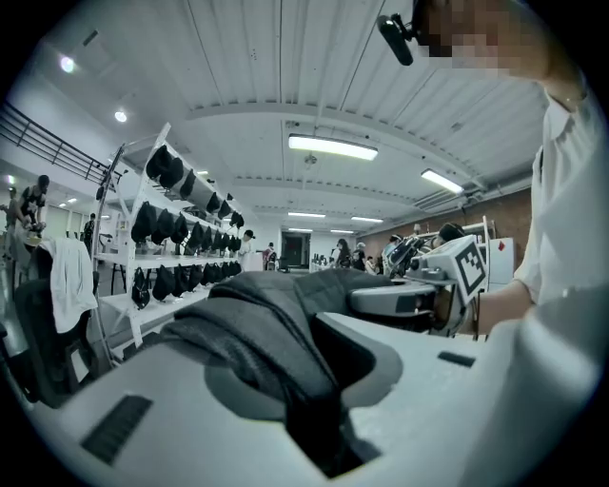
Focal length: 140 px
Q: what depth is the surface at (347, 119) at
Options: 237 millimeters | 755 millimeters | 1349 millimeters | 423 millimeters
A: 1349 millimeters
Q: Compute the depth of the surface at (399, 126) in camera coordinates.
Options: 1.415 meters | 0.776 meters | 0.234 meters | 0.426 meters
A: 1.415 meters
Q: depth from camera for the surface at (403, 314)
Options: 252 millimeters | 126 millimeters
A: 126 millimeters
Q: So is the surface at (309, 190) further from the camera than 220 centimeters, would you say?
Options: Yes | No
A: Yes
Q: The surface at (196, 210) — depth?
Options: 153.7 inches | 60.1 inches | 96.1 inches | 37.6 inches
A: 60.1 inches
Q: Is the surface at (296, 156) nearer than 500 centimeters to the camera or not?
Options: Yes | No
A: Yes
